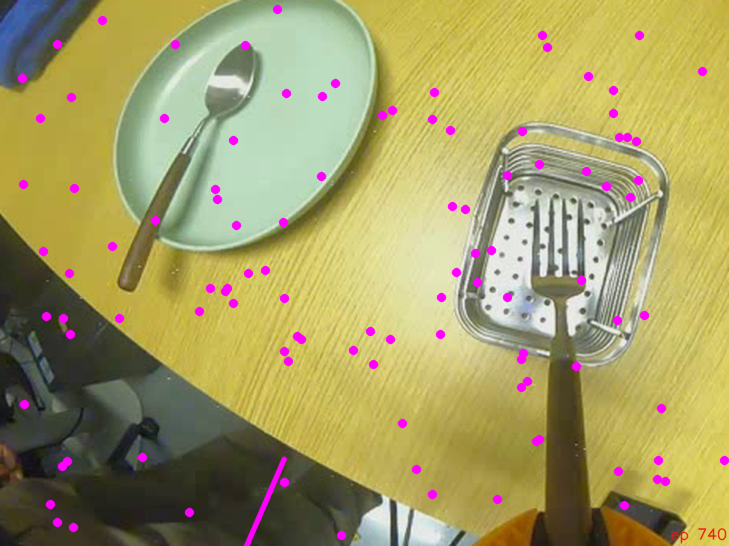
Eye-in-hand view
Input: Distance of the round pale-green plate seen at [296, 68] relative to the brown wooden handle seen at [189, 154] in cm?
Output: 9.9
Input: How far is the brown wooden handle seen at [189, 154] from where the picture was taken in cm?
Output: 34.7
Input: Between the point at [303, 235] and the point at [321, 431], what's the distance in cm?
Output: 13.8
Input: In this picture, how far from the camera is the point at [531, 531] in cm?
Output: 11.4
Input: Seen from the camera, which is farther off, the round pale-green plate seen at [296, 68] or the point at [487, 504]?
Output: round pale-green plate seen at [296, 68]
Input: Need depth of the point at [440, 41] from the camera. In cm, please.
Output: 32.1
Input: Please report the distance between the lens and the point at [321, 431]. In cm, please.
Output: 30.9
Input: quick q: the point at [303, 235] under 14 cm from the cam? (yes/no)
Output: No.
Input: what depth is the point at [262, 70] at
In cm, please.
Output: 35.1
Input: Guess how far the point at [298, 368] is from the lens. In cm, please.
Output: 31.7
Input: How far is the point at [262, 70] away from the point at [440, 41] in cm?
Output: 12.9
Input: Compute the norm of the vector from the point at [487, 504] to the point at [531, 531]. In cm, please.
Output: 18.2
